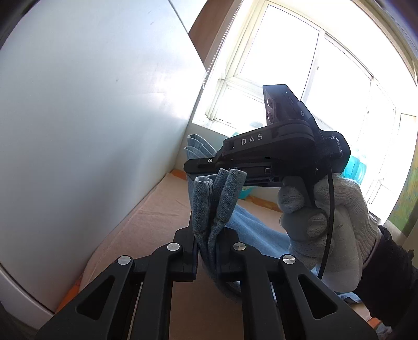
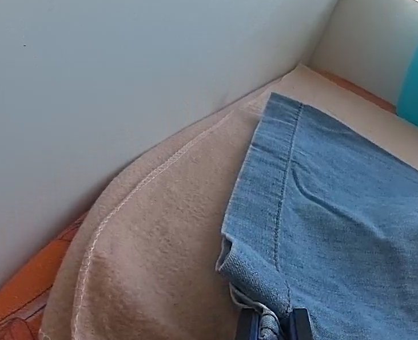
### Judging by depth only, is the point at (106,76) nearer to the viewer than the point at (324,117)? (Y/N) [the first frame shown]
Y

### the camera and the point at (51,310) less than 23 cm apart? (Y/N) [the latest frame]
Y

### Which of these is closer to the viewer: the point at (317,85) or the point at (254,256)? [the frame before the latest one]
That's the point at (254,256).

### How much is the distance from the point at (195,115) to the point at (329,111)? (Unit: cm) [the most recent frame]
Looks like 18.7 cm.

